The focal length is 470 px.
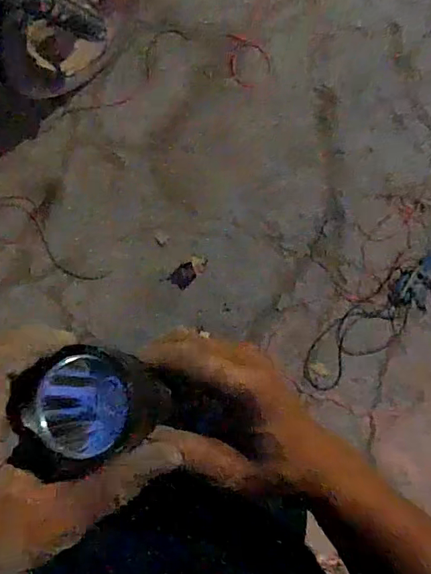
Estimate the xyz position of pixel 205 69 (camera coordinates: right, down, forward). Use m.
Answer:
(-0.030, -0.577, 1.273)

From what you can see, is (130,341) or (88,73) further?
(130,341)

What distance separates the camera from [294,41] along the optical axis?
4.296ft

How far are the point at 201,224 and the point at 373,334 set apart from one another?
0.54m

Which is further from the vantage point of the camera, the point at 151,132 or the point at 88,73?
the point at 151,132

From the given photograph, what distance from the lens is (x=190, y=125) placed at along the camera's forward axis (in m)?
1.31

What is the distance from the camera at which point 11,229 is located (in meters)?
1.24

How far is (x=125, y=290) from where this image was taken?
50.78 inches

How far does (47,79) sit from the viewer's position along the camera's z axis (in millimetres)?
1108

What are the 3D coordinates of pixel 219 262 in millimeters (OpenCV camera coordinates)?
(9, -67, 1293)

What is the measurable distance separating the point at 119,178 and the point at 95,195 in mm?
85

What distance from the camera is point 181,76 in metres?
1.27

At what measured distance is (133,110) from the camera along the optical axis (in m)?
1.27

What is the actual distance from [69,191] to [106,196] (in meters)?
0.10

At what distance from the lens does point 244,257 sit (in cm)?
128.8

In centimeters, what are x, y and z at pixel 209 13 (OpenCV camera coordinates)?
(-2.0, -74.3, 131.2)

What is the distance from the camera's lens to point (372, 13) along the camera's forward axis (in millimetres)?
1279

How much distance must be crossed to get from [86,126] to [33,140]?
0.478 ft

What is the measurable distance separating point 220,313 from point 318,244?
1.019ft

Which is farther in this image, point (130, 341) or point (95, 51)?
point (130, 341)

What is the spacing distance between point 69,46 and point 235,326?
0.79 meters
